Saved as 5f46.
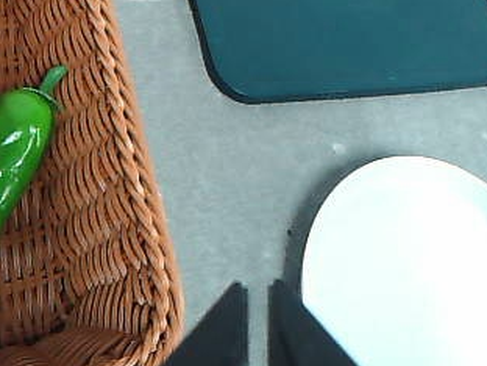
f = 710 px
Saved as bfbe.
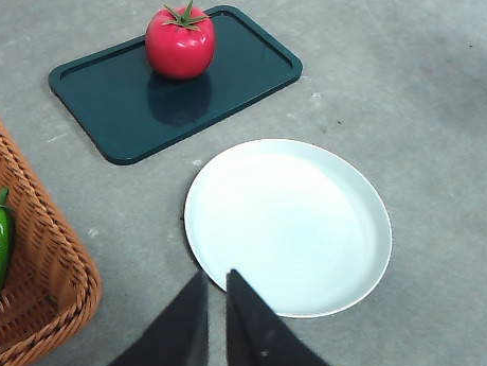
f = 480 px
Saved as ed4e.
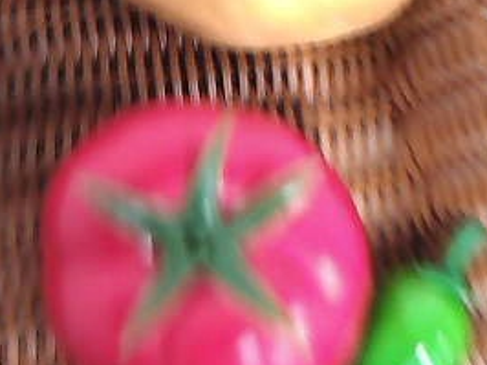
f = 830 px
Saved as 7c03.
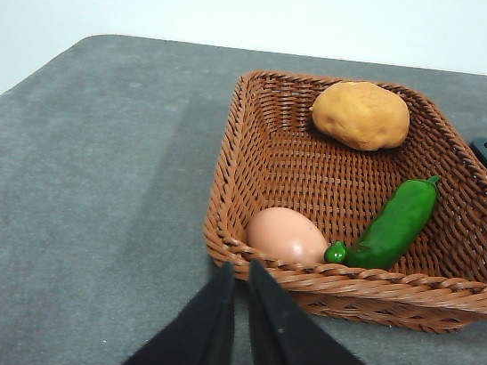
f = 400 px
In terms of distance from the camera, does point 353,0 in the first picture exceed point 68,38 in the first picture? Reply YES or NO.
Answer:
YES
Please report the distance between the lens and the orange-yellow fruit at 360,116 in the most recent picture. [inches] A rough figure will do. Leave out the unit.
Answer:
15
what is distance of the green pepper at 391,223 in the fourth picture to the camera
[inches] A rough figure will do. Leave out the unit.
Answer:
11
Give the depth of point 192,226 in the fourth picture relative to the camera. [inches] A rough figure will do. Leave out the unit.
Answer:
12
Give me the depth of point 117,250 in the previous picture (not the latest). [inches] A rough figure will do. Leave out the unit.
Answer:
7
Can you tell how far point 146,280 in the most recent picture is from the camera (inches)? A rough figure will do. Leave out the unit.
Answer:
10
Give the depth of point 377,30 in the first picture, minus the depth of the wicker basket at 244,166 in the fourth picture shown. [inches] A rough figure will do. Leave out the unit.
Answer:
7
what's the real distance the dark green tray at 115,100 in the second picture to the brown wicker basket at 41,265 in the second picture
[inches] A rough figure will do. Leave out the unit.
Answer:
9
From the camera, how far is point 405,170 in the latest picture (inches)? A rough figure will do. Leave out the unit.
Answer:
15
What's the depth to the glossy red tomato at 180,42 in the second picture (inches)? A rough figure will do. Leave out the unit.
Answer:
20
